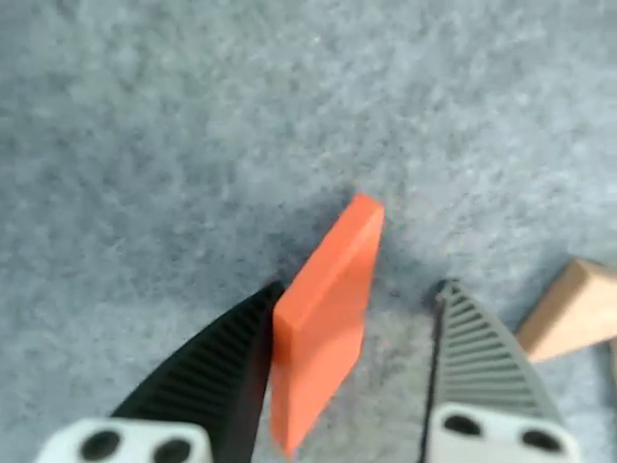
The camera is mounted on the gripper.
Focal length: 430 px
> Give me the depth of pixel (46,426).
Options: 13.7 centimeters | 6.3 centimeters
13.7 centimeters
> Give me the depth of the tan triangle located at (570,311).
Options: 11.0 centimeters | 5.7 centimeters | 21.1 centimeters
11.0 centimeters
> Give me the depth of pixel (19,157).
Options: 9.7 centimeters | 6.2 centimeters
9.7 centimeters
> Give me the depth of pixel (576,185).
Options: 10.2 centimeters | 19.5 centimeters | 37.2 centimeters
10.2 centimeters
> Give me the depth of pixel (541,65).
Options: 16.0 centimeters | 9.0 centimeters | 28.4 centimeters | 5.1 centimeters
9.0 centimeters
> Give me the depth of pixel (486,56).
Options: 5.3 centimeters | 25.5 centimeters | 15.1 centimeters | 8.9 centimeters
8.9 centimeters
